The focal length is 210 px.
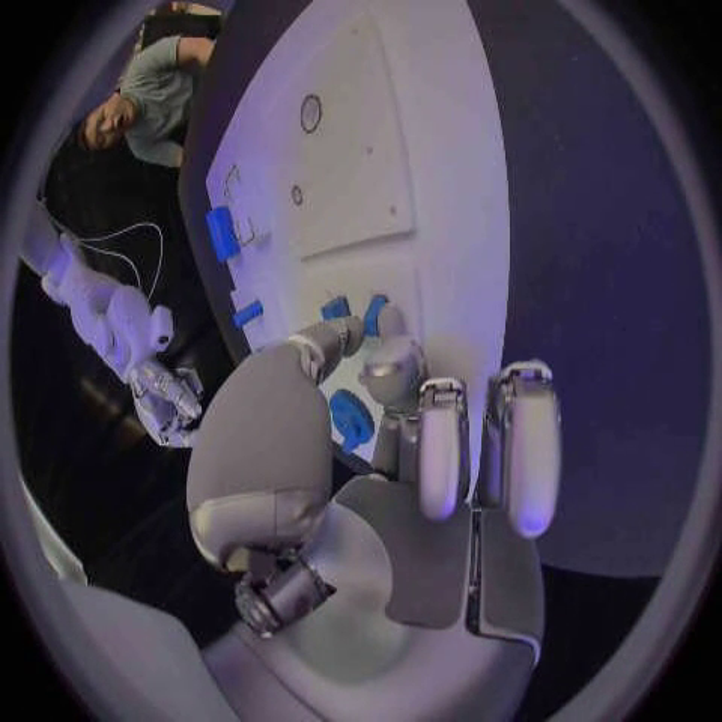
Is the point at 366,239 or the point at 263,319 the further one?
the point at 263,319

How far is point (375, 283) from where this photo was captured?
136 mm

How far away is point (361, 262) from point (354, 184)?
43 mm

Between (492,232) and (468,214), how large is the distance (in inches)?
0.56

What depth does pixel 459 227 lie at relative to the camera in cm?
9.2

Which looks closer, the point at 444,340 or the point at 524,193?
the point at 524,193

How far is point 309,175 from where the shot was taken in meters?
0.123

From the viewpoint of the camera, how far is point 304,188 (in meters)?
0.131

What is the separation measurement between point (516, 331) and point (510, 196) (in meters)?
0.059

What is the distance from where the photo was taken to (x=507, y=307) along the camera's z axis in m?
0.095

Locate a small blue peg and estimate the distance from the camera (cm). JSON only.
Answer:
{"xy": [373, 312], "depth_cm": 12.7}

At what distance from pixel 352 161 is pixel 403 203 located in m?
0.040

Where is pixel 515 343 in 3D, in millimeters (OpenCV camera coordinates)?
(88, -9, 100)

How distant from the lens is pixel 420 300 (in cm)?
12.4

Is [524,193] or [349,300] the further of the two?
[349,300]

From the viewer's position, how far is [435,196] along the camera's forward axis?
0.301ft

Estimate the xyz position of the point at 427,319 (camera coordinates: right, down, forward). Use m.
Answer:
(0.042, -0.022, 0.128)

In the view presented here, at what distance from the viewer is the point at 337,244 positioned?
0.135m
